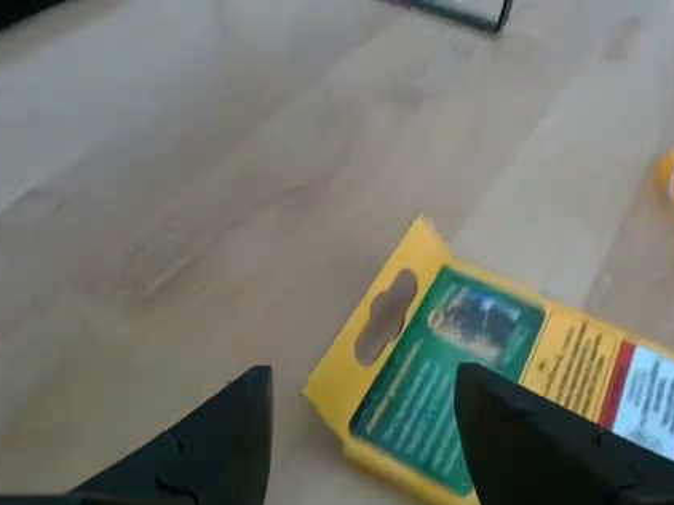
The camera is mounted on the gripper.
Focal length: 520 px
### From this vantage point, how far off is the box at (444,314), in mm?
150 mm or so.

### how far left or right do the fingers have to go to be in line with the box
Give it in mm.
About 28 mm to the right.

